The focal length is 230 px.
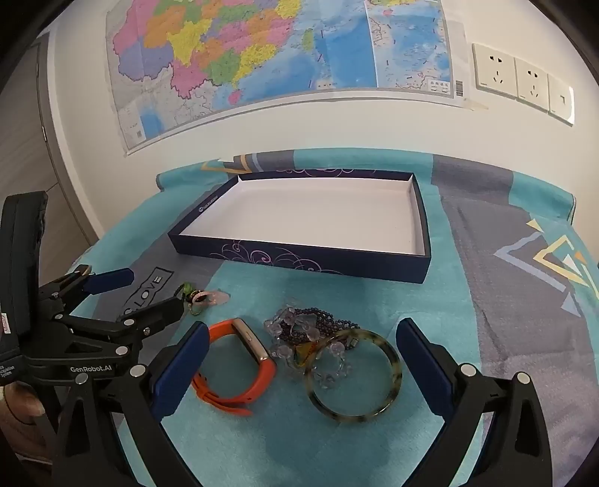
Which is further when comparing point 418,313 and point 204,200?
point 204,200

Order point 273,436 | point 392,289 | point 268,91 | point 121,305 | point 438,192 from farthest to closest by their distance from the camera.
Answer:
point 268,91, point 438,192, point 121,305, point 392,289, point 273,436

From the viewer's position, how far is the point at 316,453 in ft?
0.325

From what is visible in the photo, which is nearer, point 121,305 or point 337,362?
point 337,362

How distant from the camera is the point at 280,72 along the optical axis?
1.038ft

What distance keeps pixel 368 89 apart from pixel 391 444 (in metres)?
0.445

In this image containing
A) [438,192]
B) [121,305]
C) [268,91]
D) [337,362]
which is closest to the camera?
[337,362]

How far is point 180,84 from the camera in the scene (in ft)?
1.207

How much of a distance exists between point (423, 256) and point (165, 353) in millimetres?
180

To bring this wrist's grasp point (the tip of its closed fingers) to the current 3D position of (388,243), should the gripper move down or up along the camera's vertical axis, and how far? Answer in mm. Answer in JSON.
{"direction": "up", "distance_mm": 53}

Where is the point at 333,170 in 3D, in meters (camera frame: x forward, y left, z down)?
(0.328, -0.049, -0.134)

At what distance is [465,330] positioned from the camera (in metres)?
0.138

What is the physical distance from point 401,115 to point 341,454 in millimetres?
438

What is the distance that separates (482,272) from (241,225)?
29.1cm

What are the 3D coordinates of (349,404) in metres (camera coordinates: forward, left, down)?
(0.121, -0.030, 0.091)

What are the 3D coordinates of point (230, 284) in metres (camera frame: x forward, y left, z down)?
(0.220, 0.071, 0.026)

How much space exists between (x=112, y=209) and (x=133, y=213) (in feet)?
2.093

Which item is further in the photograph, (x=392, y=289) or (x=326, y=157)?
(x=326, y=157)

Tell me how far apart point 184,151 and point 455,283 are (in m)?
0.625

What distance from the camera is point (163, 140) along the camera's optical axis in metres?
0.490

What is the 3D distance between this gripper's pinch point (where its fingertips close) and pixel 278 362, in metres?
0.047

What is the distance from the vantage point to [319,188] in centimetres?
34.1

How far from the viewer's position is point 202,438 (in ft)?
0.357

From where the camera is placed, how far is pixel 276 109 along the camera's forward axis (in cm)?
37.1

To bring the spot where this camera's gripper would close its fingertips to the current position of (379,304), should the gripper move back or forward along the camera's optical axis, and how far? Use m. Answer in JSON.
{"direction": "forward", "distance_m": 0.046}

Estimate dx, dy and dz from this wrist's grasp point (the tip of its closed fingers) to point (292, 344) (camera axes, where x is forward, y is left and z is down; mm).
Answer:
(25, 8, 24)

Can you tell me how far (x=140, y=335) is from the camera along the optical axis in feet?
0.346
